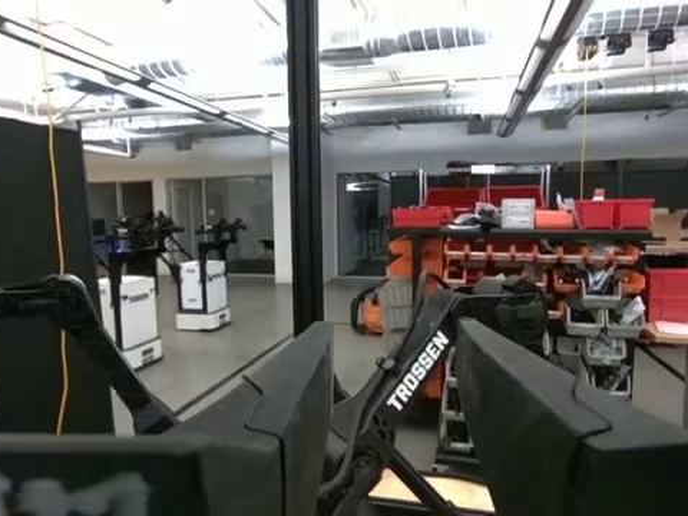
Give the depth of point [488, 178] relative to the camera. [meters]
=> Close to 4.415 m.
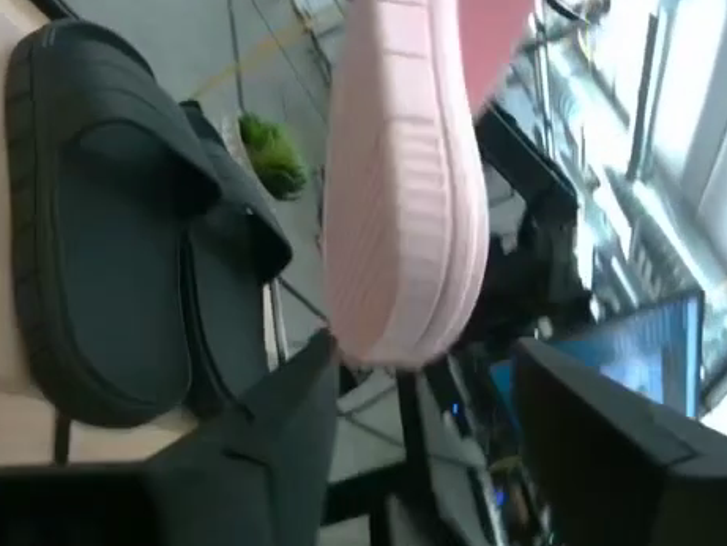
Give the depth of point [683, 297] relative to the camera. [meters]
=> Close to 0.884 m.
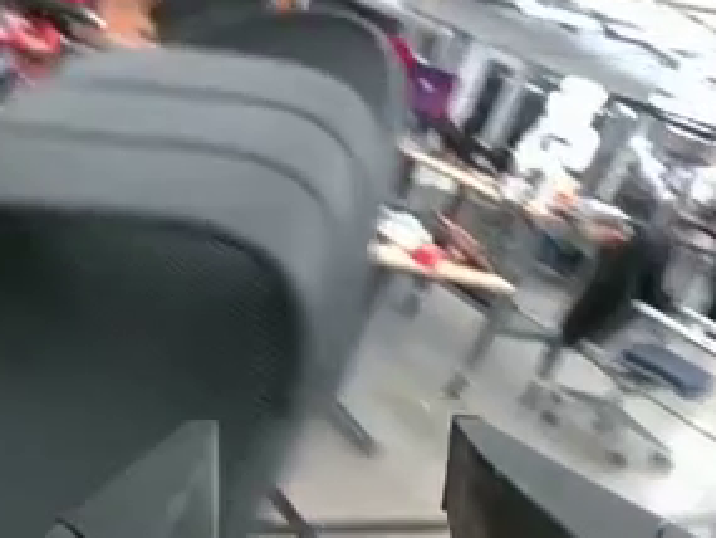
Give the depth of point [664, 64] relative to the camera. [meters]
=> Close to 5.388 m.
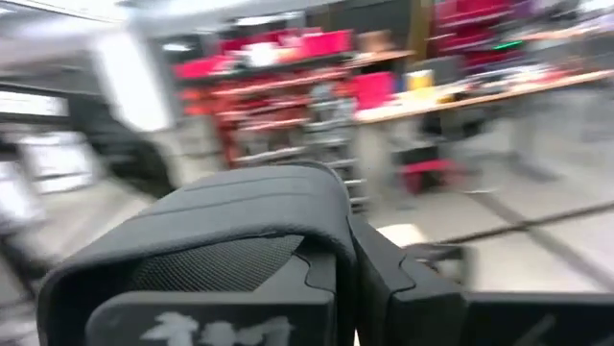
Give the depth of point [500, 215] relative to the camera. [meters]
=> Close to 2.179 m.
